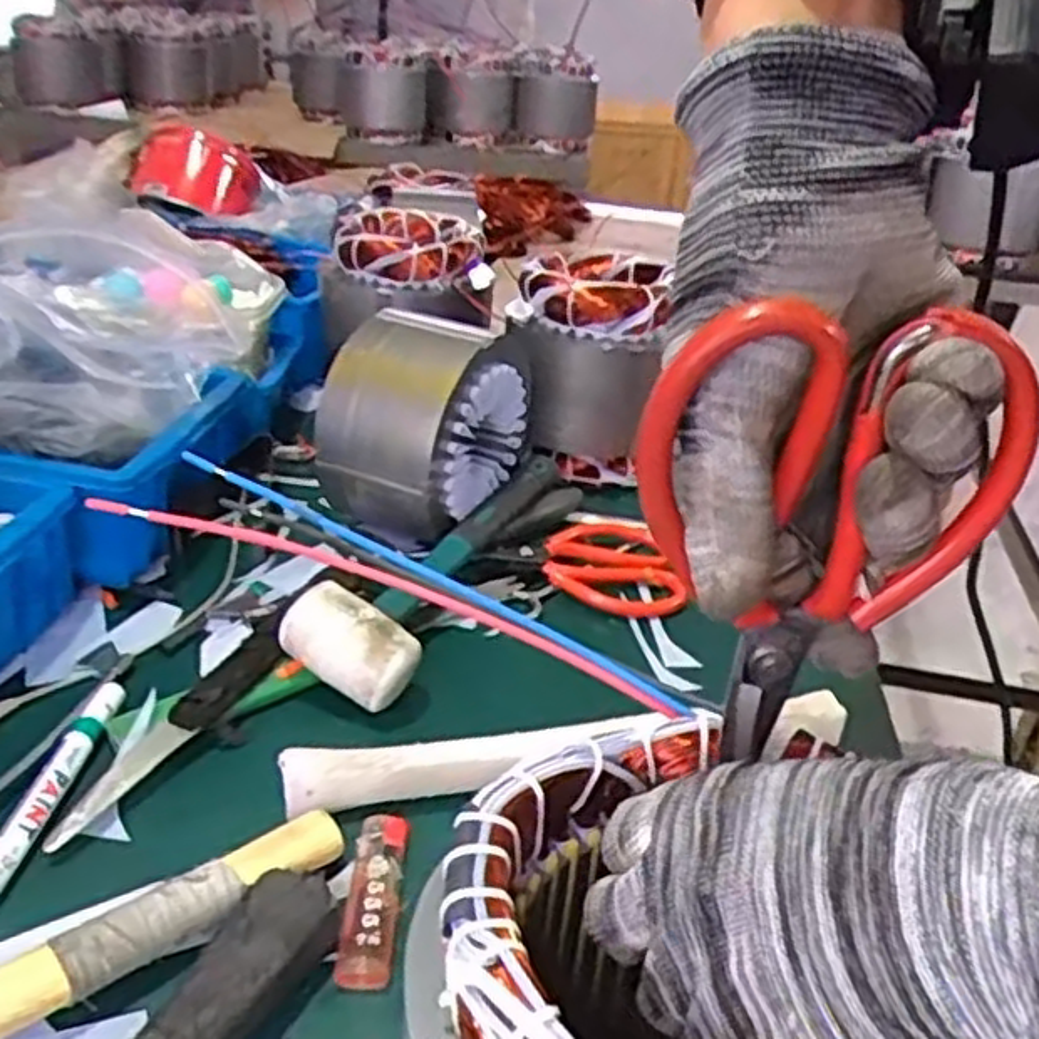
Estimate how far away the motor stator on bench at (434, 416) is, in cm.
74.1
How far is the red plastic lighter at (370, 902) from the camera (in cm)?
46.1
